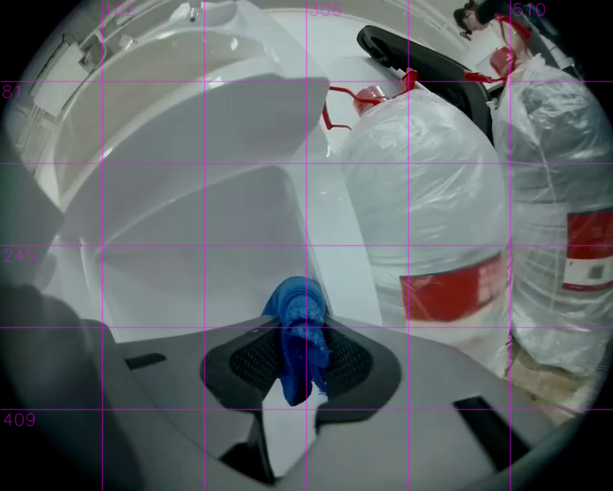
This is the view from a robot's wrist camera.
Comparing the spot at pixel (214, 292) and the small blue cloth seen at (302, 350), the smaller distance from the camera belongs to the small blue cloth seen at (302, 350).
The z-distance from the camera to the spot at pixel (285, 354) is 85 mm.
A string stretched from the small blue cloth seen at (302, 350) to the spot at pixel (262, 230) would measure 199 mm.
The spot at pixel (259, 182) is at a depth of 239 mm.
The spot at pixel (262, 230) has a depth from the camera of 243 mm.
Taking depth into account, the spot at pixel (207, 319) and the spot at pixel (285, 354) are 218 mm apart.
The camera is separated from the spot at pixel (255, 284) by 241 mm.
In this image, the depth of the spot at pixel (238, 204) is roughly 233 mm.
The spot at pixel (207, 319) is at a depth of 213 mm.
